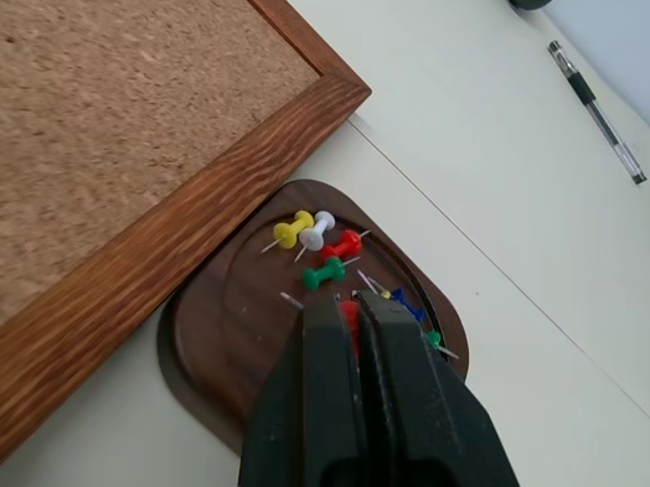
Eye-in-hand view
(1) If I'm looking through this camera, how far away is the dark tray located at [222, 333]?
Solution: Approximately 12.0 centimetres.
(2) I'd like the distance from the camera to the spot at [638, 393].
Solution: Approximately 26.6 centimetres.
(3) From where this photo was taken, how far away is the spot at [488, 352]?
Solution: Approximately 20.2 centimetres.
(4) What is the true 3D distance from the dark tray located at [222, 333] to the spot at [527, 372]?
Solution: Approximately 15.0 centimetres.
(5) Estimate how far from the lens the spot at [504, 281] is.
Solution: Approximately 23.4 centimetres.
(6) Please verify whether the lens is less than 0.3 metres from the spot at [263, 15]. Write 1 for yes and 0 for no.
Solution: 1
